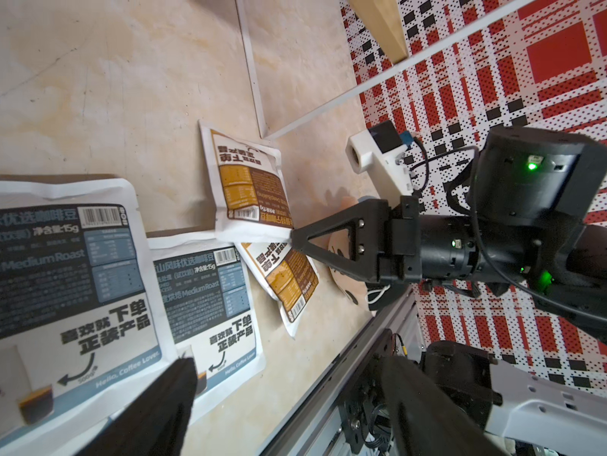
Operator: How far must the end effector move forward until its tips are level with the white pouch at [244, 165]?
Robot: 178 millimeters along the approach axis.
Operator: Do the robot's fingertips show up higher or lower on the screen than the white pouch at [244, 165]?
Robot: The robot's fingertips are lower in the image.
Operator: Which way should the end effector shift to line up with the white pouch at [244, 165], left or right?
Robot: My answer: left.
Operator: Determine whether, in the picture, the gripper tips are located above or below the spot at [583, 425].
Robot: The gripper tips appear above the spot at [583, 425] in the picture.
